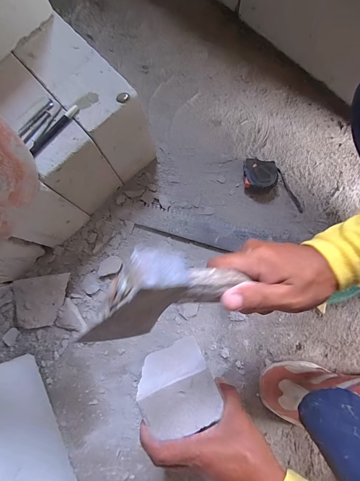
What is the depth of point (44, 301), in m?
0.531
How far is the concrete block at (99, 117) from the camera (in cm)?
52.7
